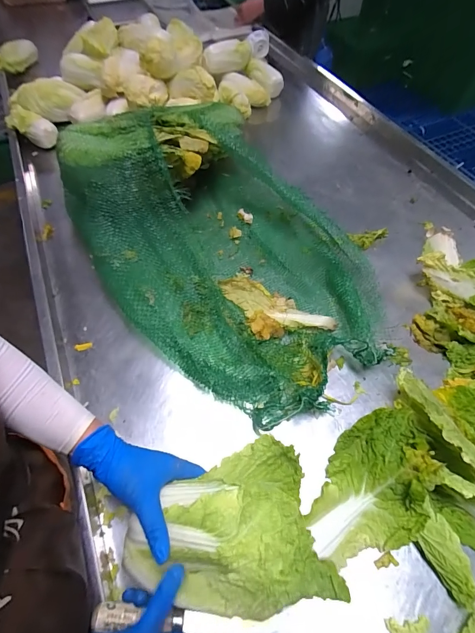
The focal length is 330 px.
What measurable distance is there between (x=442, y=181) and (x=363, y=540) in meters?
0.899

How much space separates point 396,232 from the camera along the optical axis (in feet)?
2.695

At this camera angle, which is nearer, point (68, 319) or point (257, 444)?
point (257, 444)

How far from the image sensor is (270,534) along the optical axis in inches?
14.81

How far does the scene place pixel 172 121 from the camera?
709 millimetres

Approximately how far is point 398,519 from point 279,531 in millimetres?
238

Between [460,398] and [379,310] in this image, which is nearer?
[460,398]

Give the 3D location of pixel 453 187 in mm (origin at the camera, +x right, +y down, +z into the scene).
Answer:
(587, -356, 895)

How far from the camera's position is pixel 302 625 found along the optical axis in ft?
1.537

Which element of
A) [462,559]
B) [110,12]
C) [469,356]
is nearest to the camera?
[462,559]

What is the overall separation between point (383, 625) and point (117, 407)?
1.610ft

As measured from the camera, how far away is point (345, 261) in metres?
0.733

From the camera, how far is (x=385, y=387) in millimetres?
632

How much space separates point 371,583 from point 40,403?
50.6cm

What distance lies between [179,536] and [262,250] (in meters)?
0.569

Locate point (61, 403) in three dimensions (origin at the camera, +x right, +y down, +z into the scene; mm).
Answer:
(-206, 99, 391)

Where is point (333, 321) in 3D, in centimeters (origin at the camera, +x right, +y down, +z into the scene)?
(19.6, 0.6, 68.8)

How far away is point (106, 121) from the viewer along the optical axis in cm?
70.1

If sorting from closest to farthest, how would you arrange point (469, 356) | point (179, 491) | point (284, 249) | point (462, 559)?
1. point (179, 491)
2. point (462, 559)
3. point (469, 356)
4. point (284, 249)

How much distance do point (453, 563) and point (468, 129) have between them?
2313 millimetres

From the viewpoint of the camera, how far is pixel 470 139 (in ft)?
6.238

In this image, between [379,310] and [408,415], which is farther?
[379,310]

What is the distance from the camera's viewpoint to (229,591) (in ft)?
1.228
